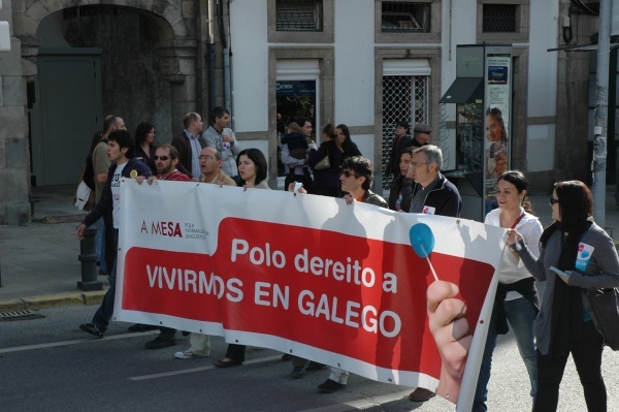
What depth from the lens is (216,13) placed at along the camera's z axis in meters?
17.3

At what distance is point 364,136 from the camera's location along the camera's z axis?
19078mm

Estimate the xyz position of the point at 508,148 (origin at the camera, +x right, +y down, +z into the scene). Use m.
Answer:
(2.97, -0.86, 16.25)

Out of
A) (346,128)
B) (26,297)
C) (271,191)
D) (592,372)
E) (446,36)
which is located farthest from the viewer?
(446,36)

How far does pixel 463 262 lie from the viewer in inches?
254

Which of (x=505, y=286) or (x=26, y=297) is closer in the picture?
(x=505, y=286)

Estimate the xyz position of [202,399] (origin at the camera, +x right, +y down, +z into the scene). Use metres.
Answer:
(-0.74, 1.34, 7.54)

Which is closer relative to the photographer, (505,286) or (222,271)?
(505,286)

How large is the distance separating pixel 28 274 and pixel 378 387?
5.87 metres

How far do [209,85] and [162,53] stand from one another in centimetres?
95

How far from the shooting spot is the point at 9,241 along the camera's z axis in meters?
14.6

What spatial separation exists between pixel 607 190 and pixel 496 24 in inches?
172

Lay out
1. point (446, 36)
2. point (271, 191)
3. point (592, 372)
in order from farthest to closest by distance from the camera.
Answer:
point (446, 36)
point (271, 191)
point (592, 372)

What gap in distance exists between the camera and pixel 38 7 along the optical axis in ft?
52.0

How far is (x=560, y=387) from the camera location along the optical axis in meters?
7.90

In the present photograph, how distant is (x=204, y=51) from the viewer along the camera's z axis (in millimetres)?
17391

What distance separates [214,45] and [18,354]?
9.25 meters

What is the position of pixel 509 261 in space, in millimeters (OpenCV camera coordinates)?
(1208, 337, 6586)

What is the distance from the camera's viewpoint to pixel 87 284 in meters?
11.4

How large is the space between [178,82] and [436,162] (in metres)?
10.4

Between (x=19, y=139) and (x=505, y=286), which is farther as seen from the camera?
(x=19, y=139)

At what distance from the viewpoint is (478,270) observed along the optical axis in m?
6.37

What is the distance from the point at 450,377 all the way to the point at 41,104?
14574mm
